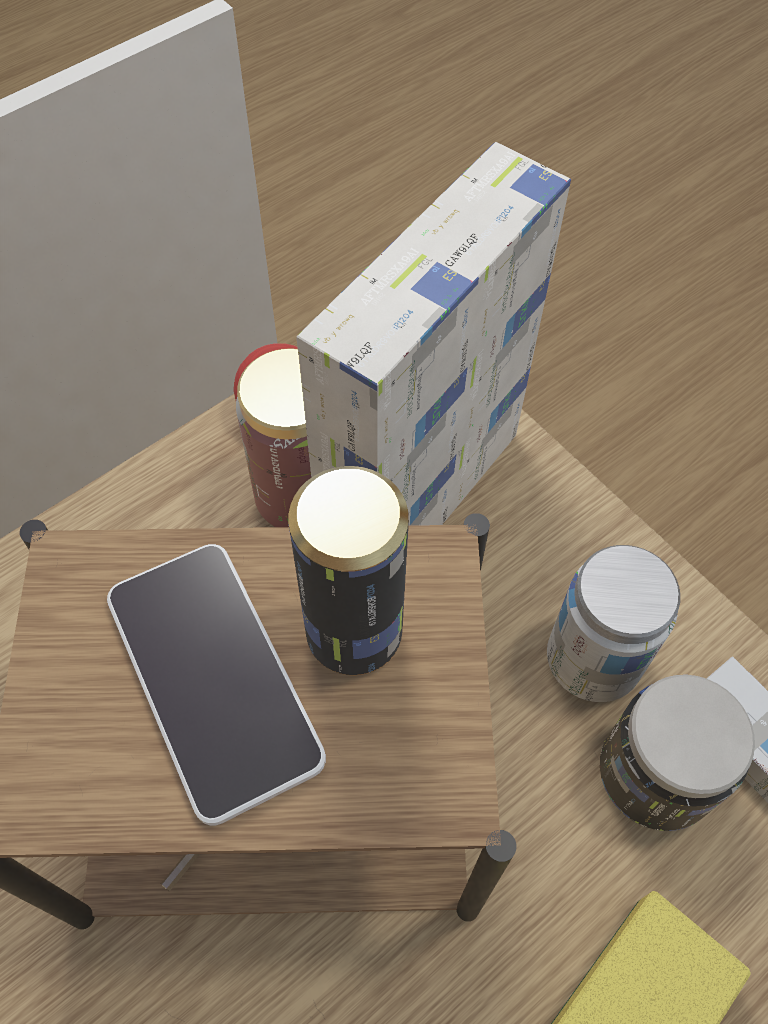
### Find the depth of the phone at column 215, row 684. Use a full sentence.
The phone at column 215, row 684 is at a depth of 52.8 cm.

### Could you estimate how far the can at column 350, row 566 is from the camera? Use a full sentence.
The camera depth at the can at column 350, row 566 is 42.6 cm.

### nearer the camera? point column 371, row 383 or the jar at column 613, row 622
Use a full sentence.
Weighing point column 371, row 383 against the jar at column 613, row 622 for camera distance, the nearer is point column 371, row 383.

### how far is point column 78, row 456 from the can at column 350, row 566 in real life
Use a full sentence.
Point column 78, row 456 lies at a distance from the can at column 350, row 566 of about 87.9 cm.

### I need to know which of point column 224, row 54 and point column 123, row 897 is farther from the camera. Use a full sentence.
Between point column 123, row 897 and point column 224, row 54, the one that lies farther from the camera is point column 224, row 54.

### How far does the camera sit from point column 414, row 251? Use a full sentence.
Relative to the camera, point column 414, row 251 sits at a depth of 59.1 cm.

### Is point column 78, row 456 nearer to the camera than point column 751, row 702, or the other way round? Use a full sentence.
For point column 751, row 702 versus point column 78, row 456, closer to the camera is point column 751, row 702.

### I want to know how far point column 563, row 228 is from the camera. Use a full sentence.
The estimated depth of point column 563, row 228 from the camera is 202.1 cm.

